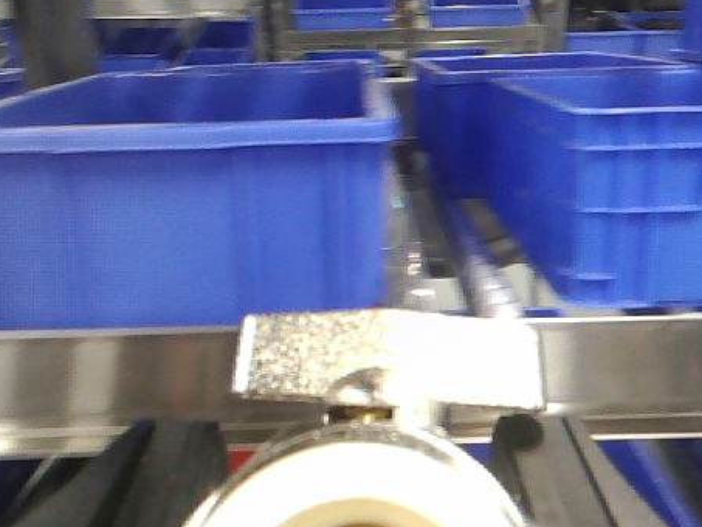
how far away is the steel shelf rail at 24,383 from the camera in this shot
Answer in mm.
Approx. 576 millimetres.
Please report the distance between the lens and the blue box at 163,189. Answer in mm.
Approx. 541 millimetres.
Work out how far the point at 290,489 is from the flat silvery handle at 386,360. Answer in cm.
Approx. 2.9 centimetres.
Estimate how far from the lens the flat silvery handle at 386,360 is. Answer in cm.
Approx. 11.9 centimetres.
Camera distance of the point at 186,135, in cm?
Approx. 52.3 centimetres.
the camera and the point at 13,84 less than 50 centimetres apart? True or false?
False.
